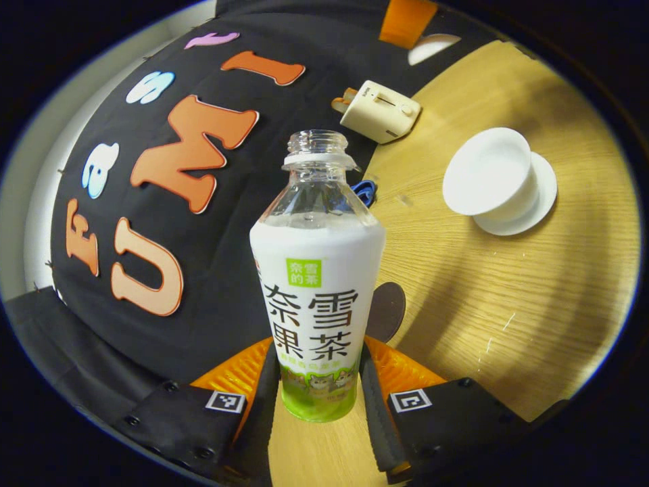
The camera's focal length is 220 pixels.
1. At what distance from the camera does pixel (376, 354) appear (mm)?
110
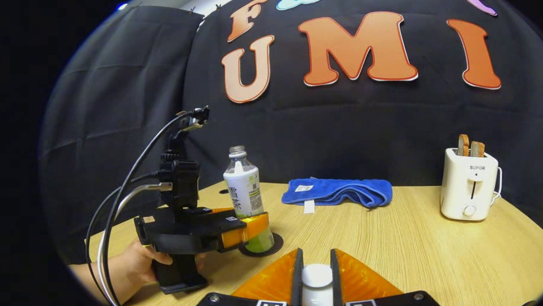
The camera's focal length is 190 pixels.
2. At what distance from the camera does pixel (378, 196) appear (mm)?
422
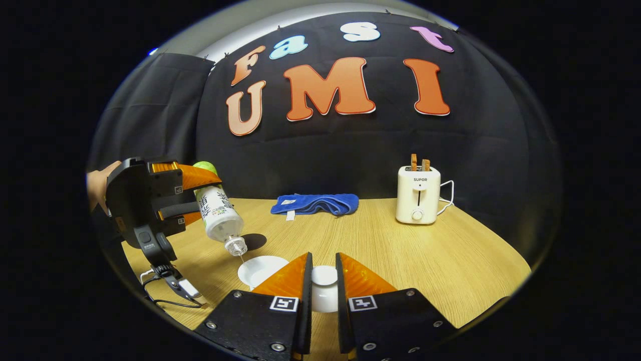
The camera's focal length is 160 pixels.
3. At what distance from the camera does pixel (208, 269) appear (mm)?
236
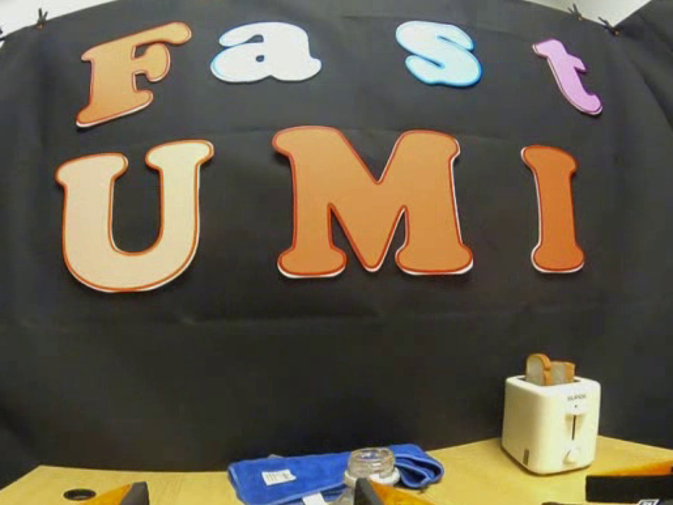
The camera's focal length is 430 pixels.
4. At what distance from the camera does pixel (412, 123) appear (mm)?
810
